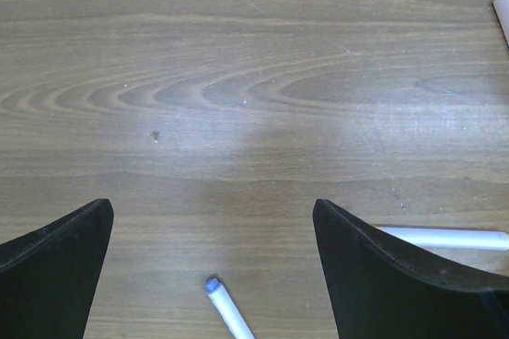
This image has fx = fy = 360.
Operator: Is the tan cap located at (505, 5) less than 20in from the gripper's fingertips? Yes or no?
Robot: yes
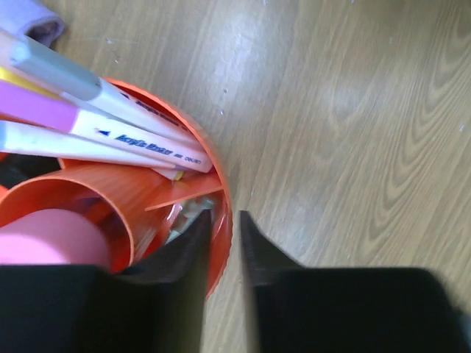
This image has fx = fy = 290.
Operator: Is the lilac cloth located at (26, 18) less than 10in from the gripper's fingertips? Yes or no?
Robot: yes
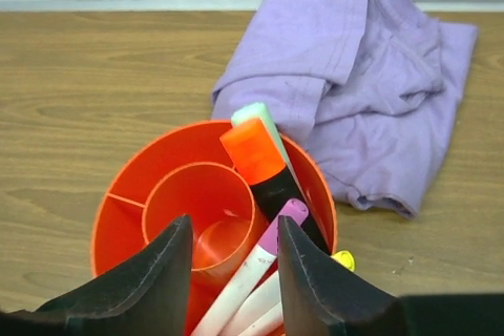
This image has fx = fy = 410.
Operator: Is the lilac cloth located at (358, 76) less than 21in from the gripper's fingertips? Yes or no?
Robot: yes
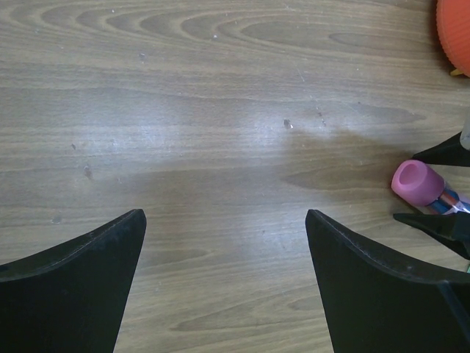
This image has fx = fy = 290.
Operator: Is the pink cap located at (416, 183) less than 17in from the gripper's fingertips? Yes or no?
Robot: yes
